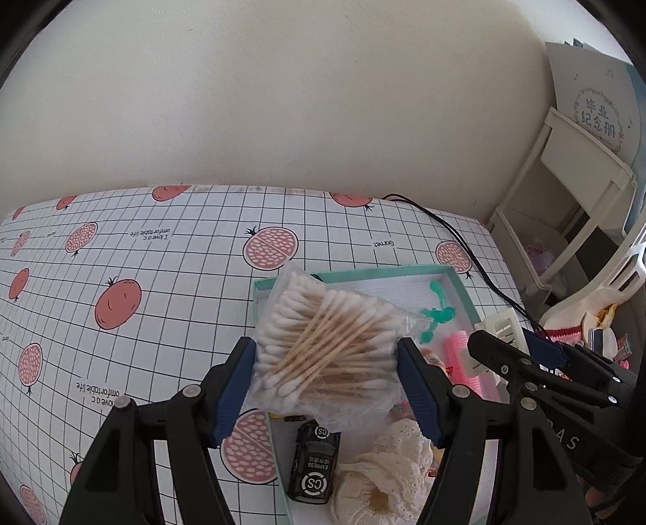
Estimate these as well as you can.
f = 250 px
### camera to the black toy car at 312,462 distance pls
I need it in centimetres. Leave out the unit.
13.6

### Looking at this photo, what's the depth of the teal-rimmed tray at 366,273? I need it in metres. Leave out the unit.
0.259

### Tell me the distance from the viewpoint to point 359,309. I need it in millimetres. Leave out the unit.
123

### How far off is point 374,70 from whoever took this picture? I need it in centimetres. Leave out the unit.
30.0

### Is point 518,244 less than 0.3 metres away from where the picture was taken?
Nope

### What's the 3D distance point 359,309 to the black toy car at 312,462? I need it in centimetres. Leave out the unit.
12.0

